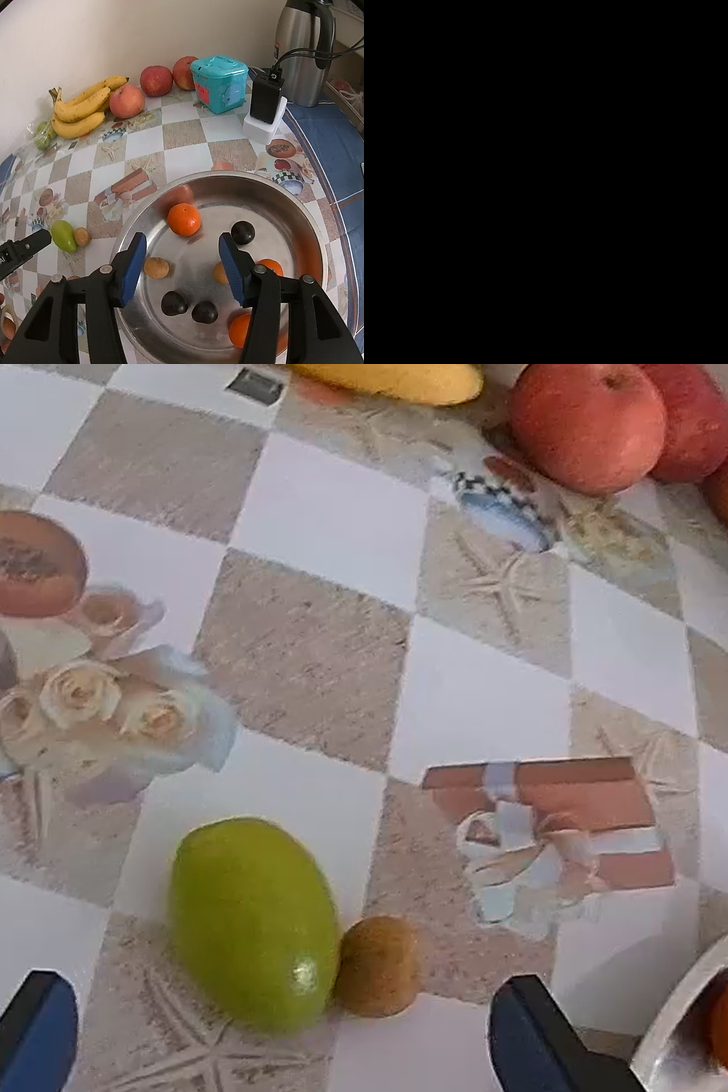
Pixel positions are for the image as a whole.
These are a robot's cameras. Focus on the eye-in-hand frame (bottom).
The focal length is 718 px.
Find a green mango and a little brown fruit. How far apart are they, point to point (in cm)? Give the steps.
Green mango: pixel (254, 925), depth: about 15.6 cm
Little brown fruit: pixel (378, 965), depth: about 17.3 cm
Offset in the image plane: about 3.3 cm
Depth offset = 17.3 - 15.6 = 1.7 cm
Straight-line distance = sqrt(offset in the image plane^2 + depth offset^2) = sqrt(3.3^2 + 1.7^2) = 3.7 cm
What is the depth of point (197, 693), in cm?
20.7
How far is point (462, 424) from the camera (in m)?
0.292
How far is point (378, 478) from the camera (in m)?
0.255
